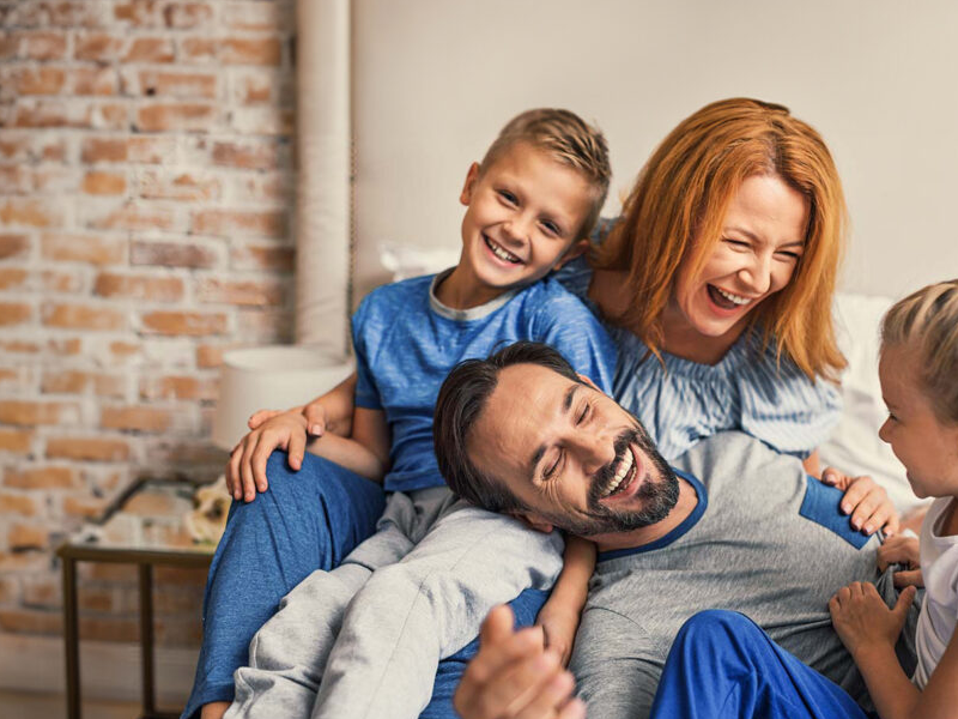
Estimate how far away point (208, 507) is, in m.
2.008
